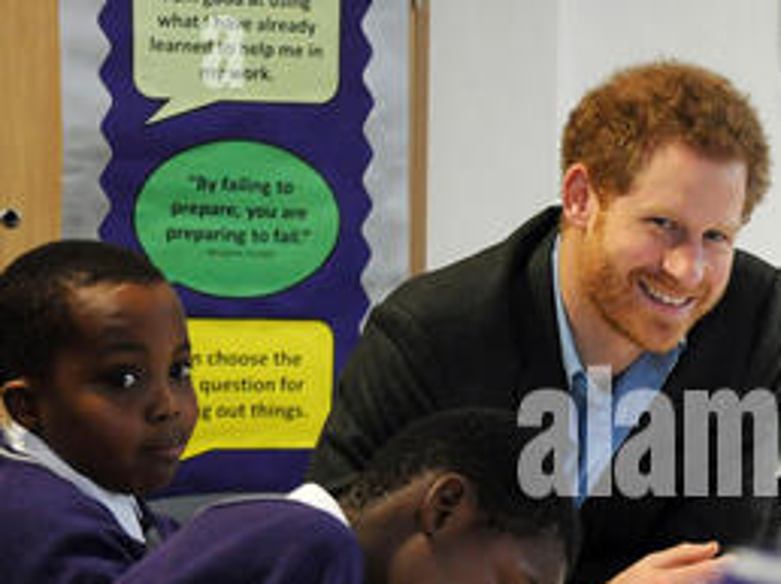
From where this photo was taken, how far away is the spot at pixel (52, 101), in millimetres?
3524 mm
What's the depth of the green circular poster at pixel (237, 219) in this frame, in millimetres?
3694 mm
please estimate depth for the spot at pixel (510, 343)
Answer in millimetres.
2600 mm
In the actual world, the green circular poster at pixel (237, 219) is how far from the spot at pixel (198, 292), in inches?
5.0 in
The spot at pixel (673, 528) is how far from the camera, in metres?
2.729 m
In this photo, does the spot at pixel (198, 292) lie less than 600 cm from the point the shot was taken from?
Yes
